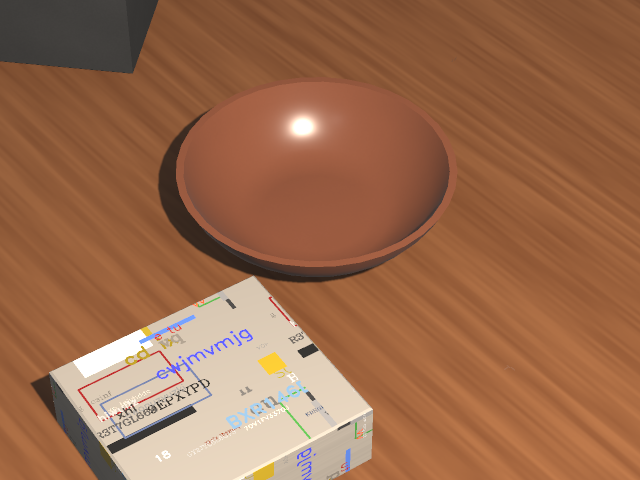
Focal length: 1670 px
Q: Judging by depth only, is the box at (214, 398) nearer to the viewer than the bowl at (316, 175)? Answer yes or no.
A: Yes.
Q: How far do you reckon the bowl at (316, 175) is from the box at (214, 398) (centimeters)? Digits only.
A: 14.5
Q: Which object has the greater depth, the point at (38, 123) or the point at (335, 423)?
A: point at (38, 123)
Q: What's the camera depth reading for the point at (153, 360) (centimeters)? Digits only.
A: 58.1
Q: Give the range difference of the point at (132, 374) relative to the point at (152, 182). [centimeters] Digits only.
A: -11.1
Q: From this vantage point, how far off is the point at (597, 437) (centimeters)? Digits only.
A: 59.4
